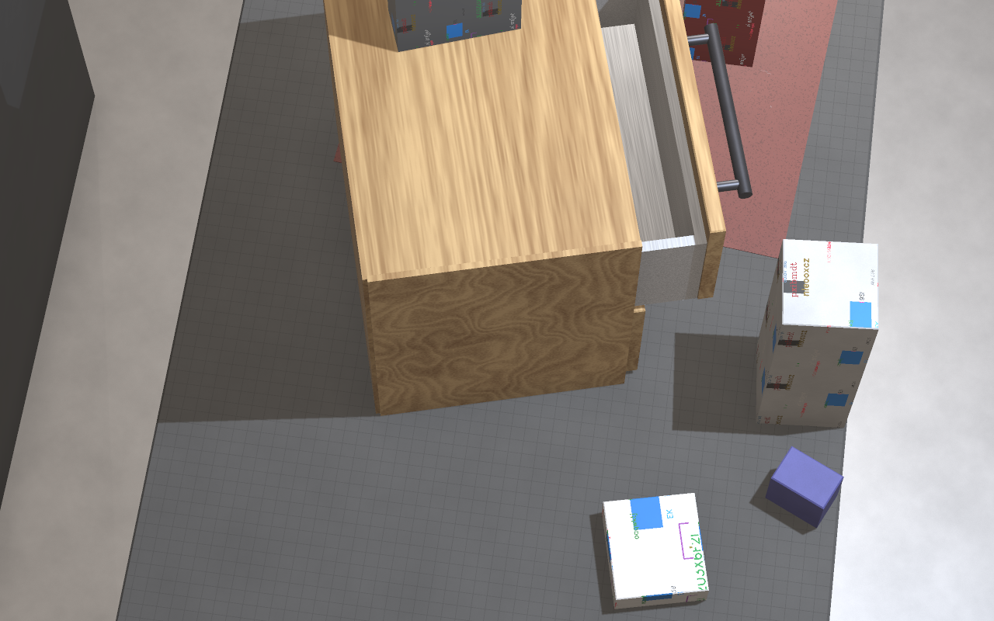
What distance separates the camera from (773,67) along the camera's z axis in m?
2.221

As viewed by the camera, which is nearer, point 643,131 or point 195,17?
point 643,131

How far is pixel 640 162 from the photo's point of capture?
6.664 feet

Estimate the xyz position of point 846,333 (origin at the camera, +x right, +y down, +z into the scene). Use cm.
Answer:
(26.0, 1.7, 191.4)

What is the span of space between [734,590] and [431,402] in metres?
0.285

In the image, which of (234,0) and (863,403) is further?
(234,0)

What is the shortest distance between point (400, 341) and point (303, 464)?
0.568 feet

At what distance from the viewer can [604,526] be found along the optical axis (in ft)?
6.699

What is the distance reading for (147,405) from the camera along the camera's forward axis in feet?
9.298

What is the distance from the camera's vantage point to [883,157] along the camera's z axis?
296.3 cm

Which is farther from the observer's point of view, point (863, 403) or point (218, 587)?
point (863, 403)

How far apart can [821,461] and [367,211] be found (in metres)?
0.452

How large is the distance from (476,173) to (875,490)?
41.28 inches

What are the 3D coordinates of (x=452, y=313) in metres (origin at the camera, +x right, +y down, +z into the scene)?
(-0.033, 0.003, 1.924)

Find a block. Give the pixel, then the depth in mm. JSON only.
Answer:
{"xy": [804, 487], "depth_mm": 2016}

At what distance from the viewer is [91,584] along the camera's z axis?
2750 millimetres

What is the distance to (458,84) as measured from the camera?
6.290 feet

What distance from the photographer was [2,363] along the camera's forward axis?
2.710m
